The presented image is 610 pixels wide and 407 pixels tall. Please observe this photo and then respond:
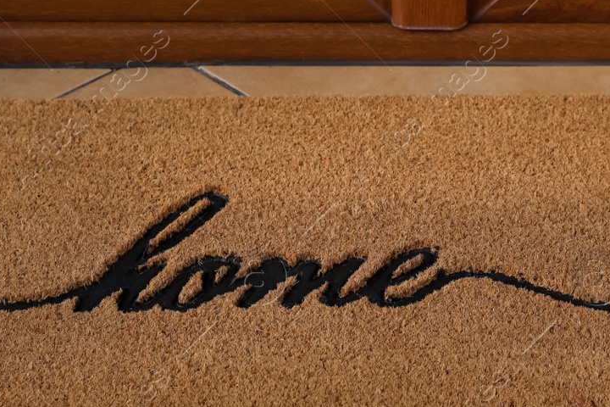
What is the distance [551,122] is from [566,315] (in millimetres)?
339

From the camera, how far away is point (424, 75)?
4.93ft

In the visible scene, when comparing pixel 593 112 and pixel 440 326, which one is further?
pixel 593 112

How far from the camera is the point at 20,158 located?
1381 mm

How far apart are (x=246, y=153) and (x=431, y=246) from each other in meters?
0.27

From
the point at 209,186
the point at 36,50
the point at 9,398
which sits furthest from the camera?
the point at 36,50

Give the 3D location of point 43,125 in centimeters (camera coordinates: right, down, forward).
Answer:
(-31, -10, 144)

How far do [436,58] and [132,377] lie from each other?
0.64 metres

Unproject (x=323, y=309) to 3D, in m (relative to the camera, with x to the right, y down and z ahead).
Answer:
(0.02, 0.10, 1.15)

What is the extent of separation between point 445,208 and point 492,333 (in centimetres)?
20

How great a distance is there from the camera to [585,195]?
4.16 ft

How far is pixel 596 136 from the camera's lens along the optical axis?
1356mm

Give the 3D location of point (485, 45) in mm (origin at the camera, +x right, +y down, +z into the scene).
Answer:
(239, -209, 1512)

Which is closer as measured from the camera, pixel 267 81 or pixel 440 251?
pixel 440 251

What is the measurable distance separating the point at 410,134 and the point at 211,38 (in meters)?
0.33

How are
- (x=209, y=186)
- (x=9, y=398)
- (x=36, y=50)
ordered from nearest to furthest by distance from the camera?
(x=9, y=398) < (x=209, y=186) < (x=36, y=50)

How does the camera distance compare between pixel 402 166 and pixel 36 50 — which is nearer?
pixel 402 166

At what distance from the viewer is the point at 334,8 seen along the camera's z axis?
1.53 metres

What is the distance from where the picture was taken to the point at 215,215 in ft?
4.19

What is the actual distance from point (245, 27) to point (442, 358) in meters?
0.63

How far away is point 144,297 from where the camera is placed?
119 centimetres

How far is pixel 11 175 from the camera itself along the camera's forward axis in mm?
1356

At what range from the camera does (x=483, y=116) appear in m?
1.40
